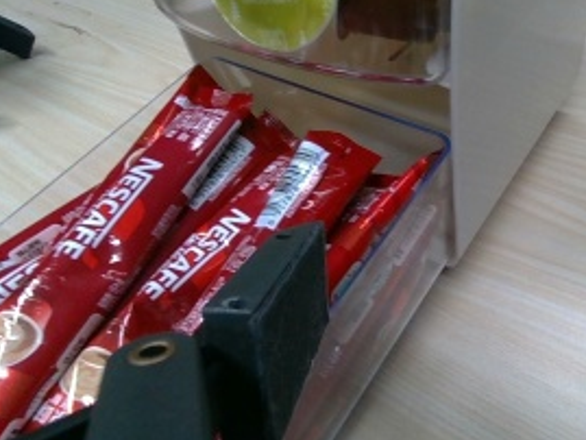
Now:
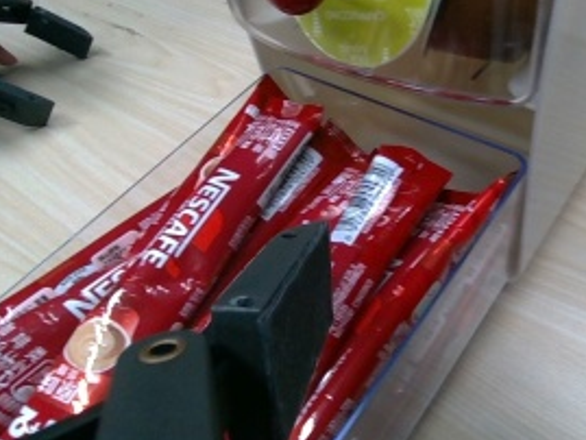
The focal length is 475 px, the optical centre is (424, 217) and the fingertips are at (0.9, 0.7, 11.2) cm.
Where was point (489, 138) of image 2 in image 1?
[413, 119]
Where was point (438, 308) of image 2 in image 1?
[367, 290]
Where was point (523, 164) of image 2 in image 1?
[447, 144]
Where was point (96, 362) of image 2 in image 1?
[4, 356]
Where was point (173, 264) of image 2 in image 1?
[90, 255]
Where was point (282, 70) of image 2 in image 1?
[215, 61]
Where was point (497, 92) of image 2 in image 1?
[416, 72]
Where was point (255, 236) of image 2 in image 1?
[183, 225]
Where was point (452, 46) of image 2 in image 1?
[366, 27]
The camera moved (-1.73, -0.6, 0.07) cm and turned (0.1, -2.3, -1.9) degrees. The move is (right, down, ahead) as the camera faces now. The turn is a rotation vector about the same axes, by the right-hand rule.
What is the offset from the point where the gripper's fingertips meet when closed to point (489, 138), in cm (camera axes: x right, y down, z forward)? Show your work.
Same point in image 1: (413, 119)
Lens distortion: small
Corrected for the turn = (413, 119) rotated by (-0.1, 2.3, 1.9) degrees = (435, 120)
Disparity in x = 435 − 489 = -54 px
Pixels from centre = 435 − 424 = 11 px
Depth = (focal length × move right − pixels from centre × move ahead) / disparity = (475 × (-1.73) − 11 × 0.07) / (-54) = (-821.75 − 0.77) / (-54) = -822.52 / (-54) = 15.2 cm
Right of the camera = (x − centre x) × depth / focal length = (489 − 424) × 15.2 / 475 = 2.1 cm
Down from the camera = (y − centre y) × depth / focal length = (138 − 217) × 15.2 / 475 = -2.5 cm
Offset = (right, down, depth) − fingertips = (2.1, -2.5, 15.2) − (0.9, 0.7, 11.2) = (1.2, -3.2, 4.0) cm
Would the fingertips close on that exact spot? no
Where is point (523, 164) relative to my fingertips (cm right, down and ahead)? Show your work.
Same point in image 1: (447, 144)
Lens distortion: small
Corrected for the turn = (447, 144) rotated by (-0.1, 2.3, 1.9) degrees = (469, 146)
Disparity in x = 469 − 523 = -54 px
Pixels from centre = 469 − 424 = 45 px
Depth = (focal length × move right − pixels from centre × move ahead) / disparity = (475 × (-1.73) − 45 × 0.07) / (-54) = (-821.75 − 3.15) / (-54) = -824.9 / (-54) = 15.3 cm
Right of the camera = (x − centre x) × depth / focal length = (523 − 424) × 15.3 / 475 = 3.2 cm
Down from the camera = (y − centre y) × depth / focal length = (164 − 217) × 15.3 / 475 = -1.7 cm
Offset = (right, down, depth) − fingertips = (3.2, -1.7, 15.3) − (0.9, 0.7, 11.2) = (2.3, -2.4, 4.1) cm
Would the fingertips close on that exact spot? no
